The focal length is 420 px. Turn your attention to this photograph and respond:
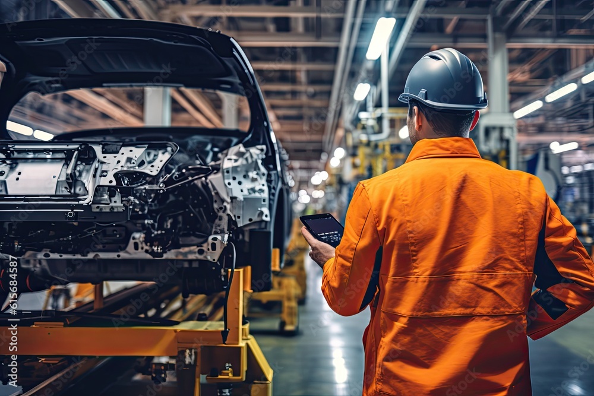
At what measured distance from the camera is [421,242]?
111cm

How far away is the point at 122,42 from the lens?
7.96ft

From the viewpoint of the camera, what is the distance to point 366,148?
8.10m

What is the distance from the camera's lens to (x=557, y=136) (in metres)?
14.0

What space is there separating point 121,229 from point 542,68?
10044 mm

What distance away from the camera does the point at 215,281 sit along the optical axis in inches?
93.4

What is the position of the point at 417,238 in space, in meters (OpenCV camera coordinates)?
(0.32, 0.11, 1.11)

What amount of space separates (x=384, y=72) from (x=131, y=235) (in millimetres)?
5383

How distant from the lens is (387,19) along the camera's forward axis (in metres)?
4.92

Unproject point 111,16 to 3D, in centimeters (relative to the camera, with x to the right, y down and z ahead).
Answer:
(-235, -231, 537)

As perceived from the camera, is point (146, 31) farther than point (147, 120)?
No

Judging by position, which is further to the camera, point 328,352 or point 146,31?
point 328,352

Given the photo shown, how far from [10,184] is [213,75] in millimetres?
1360

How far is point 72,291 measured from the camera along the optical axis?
6.16 metres

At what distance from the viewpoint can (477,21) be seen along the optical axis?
7.47m

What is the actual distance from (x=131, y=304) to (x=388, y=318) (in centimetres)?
283

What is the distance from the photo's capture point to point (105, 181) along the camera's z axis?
2.12m

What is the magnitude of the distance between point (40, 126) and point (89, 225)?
38.8ft

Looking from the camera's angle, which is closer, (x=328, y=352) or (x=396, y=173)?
(x=396, y=173)

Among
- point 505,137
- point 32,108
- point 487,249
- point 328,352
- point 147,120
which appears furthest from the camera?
point 32,108

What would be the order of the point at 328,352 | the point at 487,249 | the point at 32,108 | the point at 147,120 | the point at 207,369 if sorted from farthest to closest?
the point at 32,108
the point at 147,120
the point at 328,352
the point at 207,369
the point at 487,249

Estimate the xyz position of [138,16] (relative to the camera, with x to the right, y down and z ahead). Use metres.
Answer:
(-2.43, -2.78, 6.46)

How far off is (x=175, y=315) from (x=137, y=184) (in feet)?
6.49
